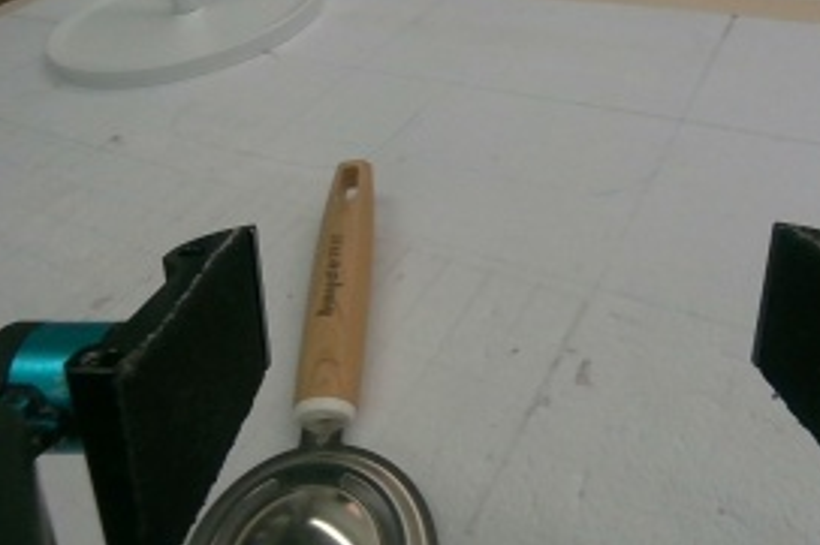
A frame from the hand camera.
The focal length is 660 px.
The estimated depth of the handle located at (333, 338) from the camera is 22.0 cm.
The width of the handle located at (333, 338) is 1.9 cm.
